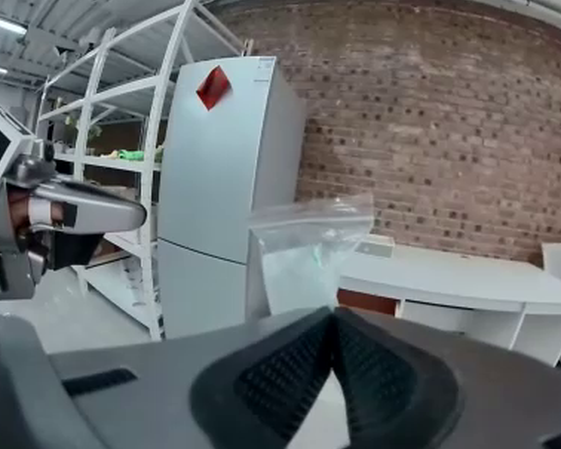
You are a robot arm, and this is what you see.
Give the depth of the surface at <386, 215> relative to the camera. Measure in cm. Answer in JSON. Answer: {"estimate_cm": 124.4}
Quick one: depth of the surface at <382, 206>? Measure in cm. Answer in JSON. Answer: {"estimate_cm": 124.7}
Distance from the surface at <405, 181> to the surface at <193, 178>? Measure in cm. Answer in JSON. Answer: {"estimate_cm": 113.1}
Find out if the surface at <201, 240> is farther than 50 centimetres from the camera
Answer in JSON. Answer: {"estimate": true}
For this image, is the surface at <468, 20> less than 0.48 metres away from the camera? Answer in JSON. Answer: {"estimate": false}
